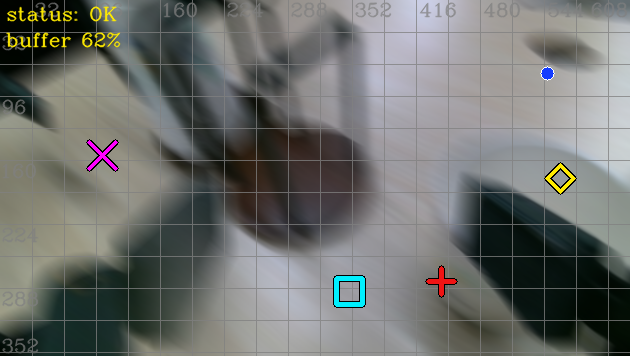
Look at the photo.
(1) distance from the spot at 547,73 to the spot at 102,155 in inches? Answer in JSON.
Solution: {"result_in": 16.7}
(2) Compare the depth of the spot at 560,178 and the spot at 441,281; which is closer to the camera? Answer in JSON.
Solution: {"result": "spot at 560,178"}
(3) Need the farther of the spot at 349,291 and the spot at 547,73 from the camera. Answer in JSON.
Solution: {"result": "spot at 547,73"}
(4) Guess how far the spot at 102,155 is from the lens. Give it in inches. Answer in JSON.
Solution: {"result_in": 12.3}
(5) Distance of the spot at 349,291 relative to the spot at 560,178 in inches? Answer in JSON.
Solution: {"result_in": 4.8}
